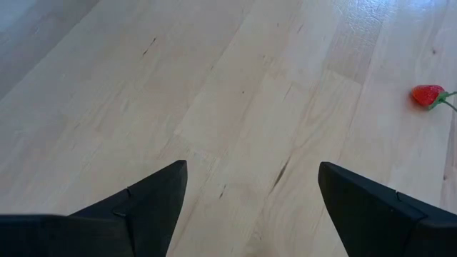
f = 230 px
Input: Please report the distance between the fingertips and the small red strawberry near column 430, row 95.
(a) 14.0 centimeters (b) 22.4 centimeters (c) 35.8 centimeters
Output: (b) 22.4 centimeters
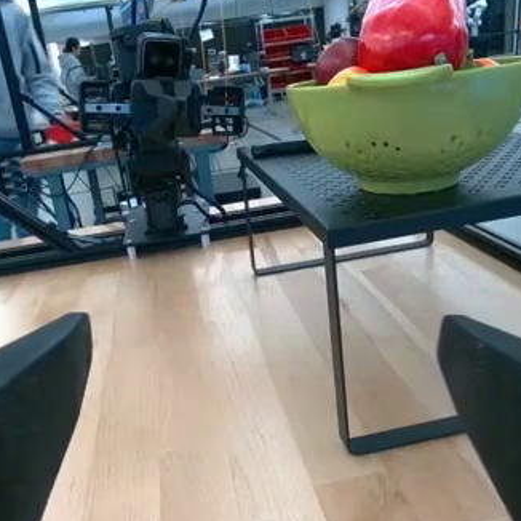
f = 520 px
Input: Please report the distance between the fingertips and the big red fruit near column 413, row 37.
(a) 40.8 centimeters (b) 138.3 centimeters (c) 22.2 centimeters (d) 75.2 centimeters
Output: (c) 22.2 centimeters
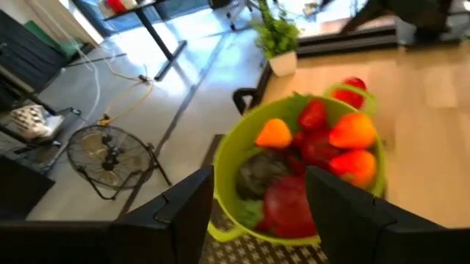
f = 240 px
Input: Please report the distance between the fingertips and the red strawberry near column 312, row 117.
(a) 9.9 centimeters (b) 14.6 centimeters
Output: (b) 14.6 centimeters
